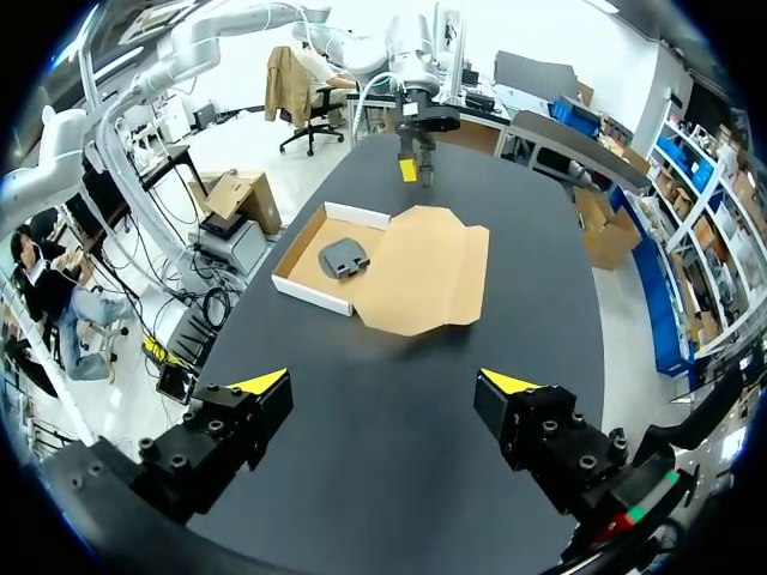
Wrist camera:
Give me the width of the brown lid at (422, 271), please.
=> Best guess: 0.173 metres.
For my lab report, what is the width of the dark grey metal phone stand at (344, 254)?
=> About 0.082 metres.
